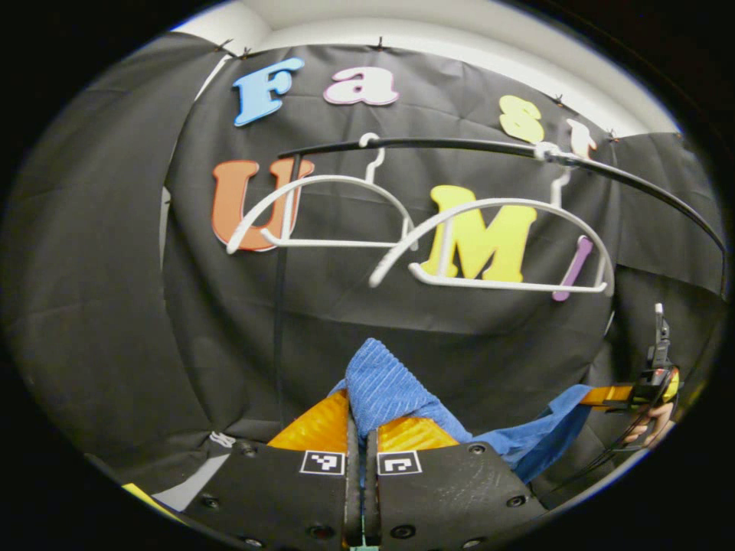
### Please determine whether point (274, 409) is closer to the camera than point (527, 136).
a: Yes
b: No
b: No

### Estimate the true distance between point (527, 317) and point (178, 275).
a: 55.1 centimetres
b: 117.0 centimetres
b: 117.0 centimetres

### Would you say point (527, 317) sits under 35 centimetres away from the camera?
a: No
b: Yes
a: No

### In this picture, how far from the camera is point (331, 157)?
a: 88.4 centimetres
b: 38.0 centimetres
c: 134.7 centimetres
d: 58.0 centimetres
d: 58.0 centimetres

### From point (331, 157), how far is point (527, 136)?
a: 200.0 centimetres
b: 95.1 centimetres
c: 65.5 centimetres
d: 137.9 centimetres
c: 65.5 centimetres

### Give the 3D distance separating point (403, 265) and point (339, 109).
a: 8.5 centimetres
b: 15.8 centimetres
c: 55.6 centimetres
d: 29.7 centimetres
c: 55.6 centimetres

